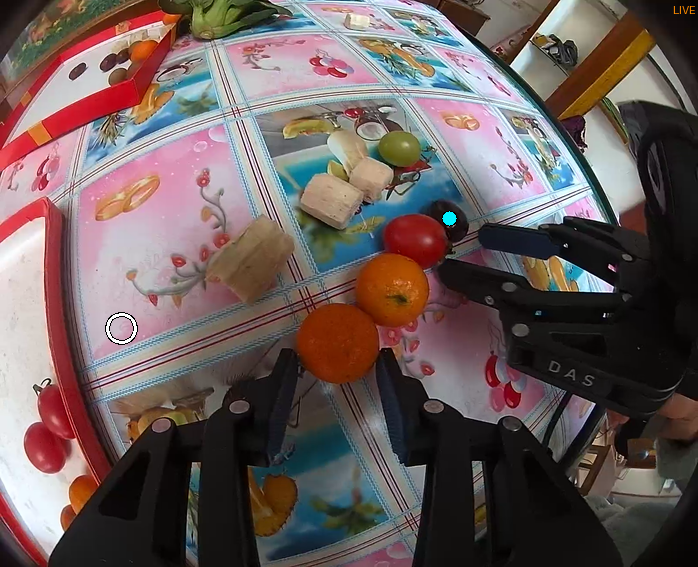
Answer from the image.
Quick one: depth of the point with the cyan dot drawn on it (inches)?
5.5 inches
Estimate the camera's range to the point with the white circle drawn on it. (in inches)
4.4 inches
